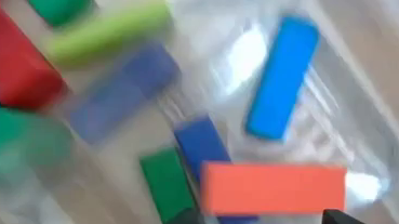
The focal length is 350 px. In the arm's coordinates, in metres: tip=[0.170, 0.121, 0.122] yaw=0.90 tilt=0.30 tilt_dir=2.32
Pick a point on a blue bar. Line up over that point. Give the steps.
Blue bar: at (282, 74)
Spot straight below the gripper: (238, 178)
Offset right in the image ≈ 0.028 m
Offset up in the image ≈ 0.068 m
Image right, in the arm's axes = (cos(yaw), sin(yaw)) = (cos(0.90), sin(0.90)) = (0.622, 0.783)
Image up, in the arm's axes = (-sin(yaw), cos(yaw)) = (-0.783, 0.622)
Move = offset right * image right + offset up * image up = 0.028 * (0.622, 0.783) + 0.068 * (-0.783, 0.622) = (-0.036, 0.064) m
Goal = tip + move = (0.170, 0.121) + (-0.036, 0.064) = (0.134, 0.185) m
Length of the move = sqrt((-0.036)^2 + 0.064^2) = 0.073 m
Lined up to begin with (within 0.02 m)? 0.073 >= 0.02, so no
